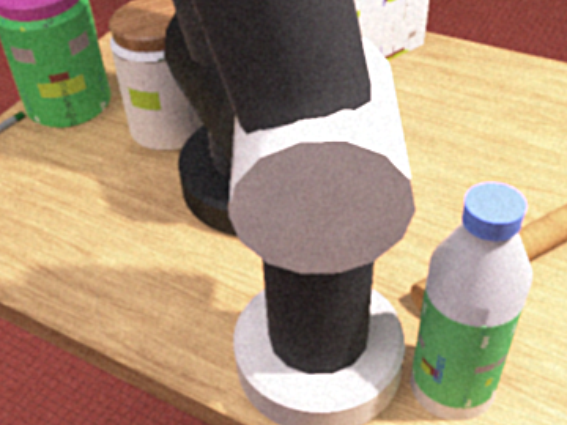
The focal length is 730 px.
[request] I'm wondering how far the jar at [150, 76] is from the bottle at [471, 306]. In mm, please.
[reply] Close to 353 millimeters.
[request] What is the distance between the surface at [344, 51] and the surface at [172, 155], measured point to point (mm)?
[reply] About 390 millimeters, straight-line.
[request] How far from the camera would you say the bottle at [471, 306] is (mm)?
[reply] That's 391 millimeters.
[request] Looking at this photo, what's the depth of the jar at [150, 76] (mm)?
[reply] It's 619 millimeters away.
